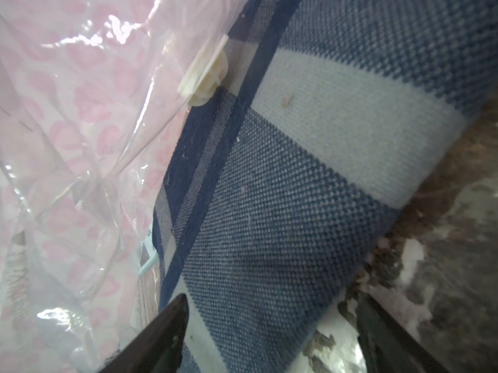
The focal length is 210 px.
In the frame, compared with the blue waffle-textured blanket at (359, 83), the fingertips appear lower.
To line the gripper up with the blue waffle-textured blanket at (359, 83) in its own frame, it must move 0.085 m up.
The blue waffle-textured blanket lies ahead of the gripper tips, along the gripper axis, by 0.026 m.
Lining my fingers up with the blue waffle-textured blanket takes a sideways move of 0.033 m to the right.
